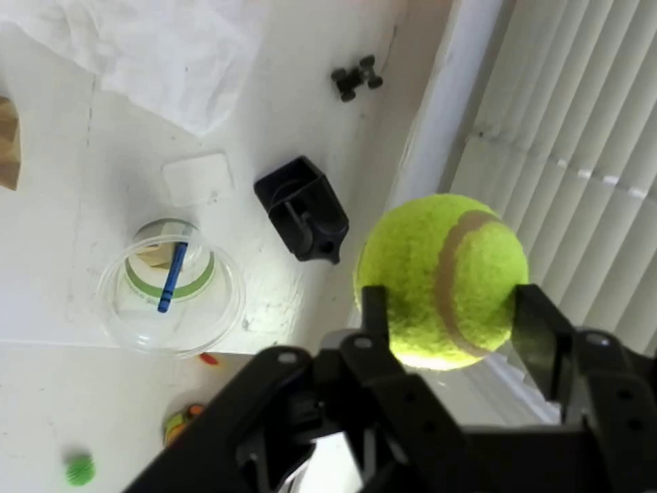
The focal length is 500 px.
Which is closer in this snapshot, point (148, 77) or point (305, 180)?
point (148, 77)

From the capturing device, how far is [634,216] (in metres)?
0.315

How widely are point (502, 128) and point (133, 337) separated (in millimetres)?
370

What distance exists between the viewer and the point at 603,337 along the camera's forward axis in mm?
121

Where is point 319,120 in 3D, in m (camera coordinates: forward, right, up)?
(0.441, -0.008, 0.110)

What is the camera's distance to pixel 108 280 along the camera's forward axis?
0.442 metres

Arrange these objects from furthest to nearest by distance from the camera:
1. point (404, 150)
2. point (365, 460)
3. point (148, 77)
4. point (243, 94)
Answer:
point (404, 150)
point (243, 94)
point (148, 77)
point (365, 460)

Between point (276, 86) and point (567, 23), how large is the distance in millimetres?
226

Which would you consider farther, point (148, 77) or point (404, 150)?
point (404, 150)

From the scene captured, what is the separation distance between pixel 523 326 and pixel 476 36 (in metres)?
0.297

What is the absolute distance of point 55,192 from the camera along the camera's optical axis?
0.403 metres

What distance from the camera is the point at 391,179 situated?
0.487 metres

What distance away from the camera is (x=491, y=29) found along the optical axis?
0.379 m

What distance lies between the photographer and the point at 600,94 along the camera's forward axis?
33.4 cm

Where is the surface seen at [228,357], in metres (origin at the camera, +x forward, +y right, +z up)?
(0.748, -0.145, -0.164)

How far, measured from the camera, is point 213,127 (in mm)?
416

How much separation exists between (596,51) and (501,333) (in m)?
0.274
